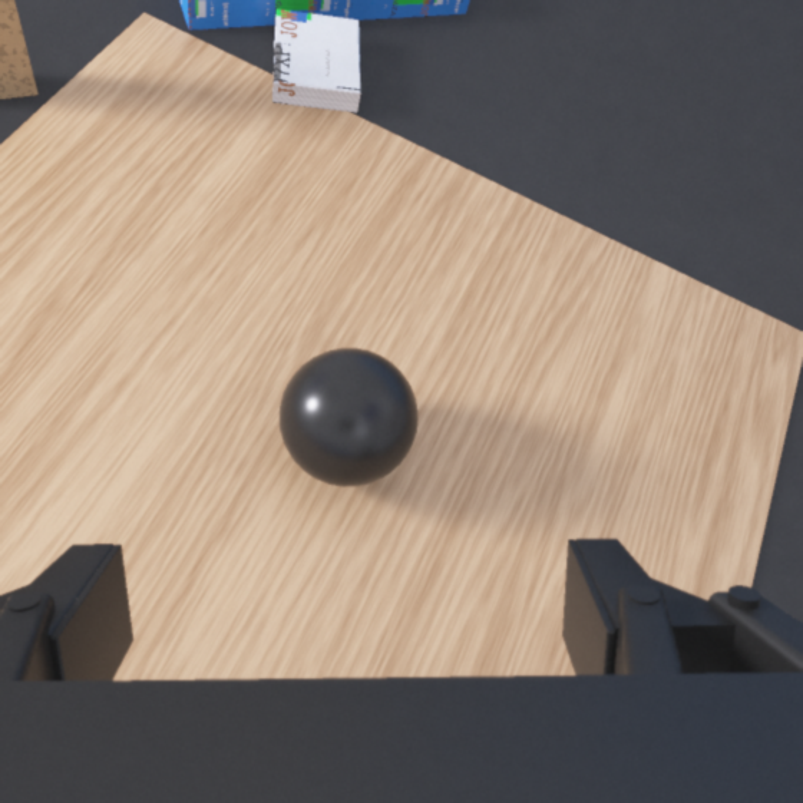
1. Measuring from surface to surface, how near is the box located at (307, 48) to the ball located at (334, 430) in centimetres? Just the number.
18
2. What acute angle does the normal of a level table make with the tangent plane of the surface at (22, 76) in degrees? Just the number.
0
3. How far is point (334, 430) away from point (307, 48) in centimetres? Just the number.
25
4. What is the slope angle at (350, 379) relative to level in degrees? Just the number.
8
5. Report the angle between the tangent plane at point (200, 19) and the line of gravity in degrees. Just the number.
0
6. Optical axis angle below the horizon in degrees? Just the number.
60
